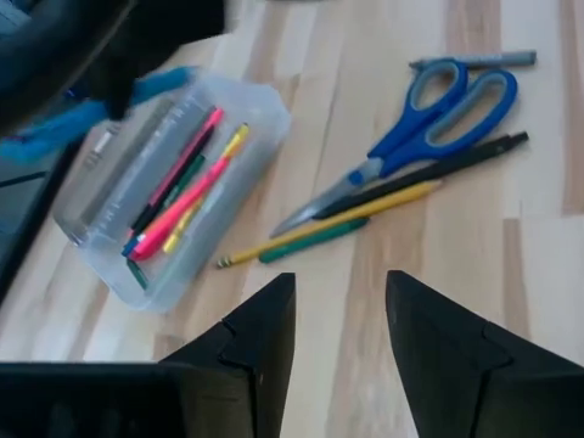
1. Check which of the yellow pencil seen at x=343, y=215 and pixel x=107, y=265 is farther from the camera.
Pixel x=107, y=265
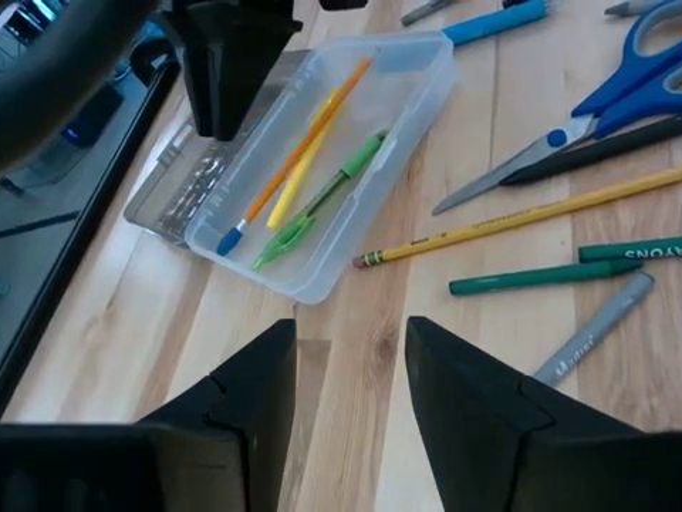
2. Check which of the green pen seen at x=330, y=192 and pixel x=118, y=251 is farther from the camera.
Pixel x=118, y=251
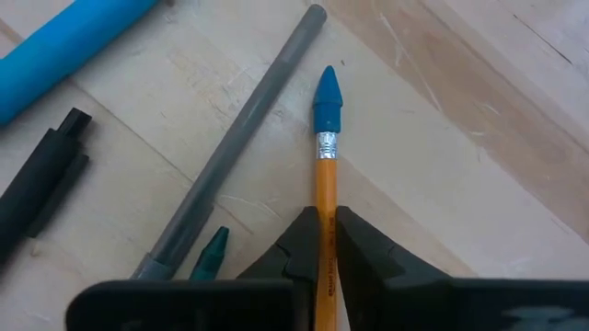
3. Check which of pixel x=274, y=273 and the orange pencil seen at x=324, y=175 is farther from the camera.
The orange pencil seen at x=324, y=175
